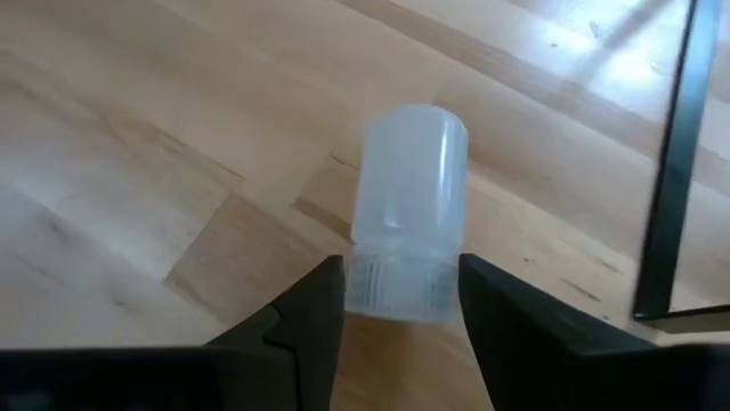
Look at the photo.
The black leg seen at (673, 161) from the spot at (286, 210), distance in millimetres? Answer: The distance is about 151 mm.
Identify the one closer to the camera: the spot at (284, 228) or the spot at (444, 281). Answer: The spot at (444, 281), I think.
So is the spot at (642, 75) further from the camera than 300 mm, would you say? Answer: Nope.
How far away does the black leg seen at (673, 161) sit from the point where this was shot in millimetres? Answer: 145 mm or so.
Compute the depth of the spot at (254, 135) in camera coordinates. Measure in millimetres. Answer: Close to 139 mm.
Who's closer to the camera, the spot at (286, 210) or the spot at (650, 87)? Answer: The spot at (286, 210) is nearer.
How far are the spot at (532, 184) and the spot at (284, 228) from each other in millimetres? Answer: approx 93 mm
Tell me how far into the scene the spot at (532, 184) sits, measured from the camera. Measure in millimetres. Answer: 139 mm or so.
